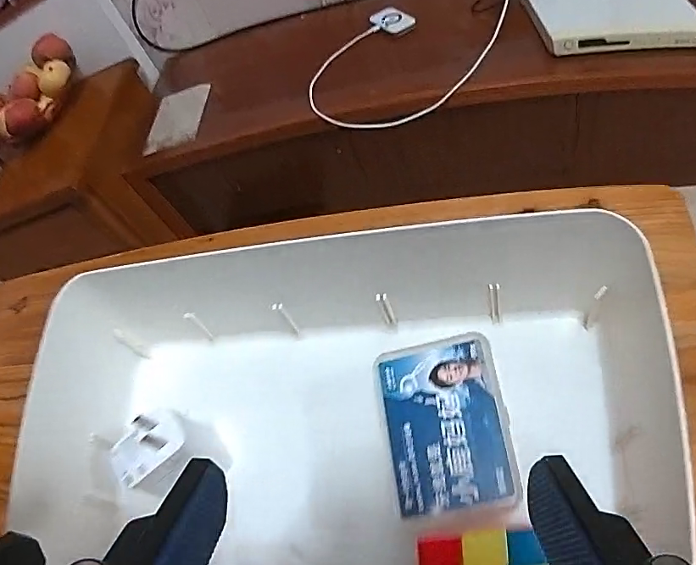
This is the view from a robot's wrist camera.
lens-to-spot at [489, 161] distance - 93 centimetres.
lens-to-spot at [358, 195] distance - 103 centimetres.
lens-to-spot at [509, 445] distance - 21 centimetres.
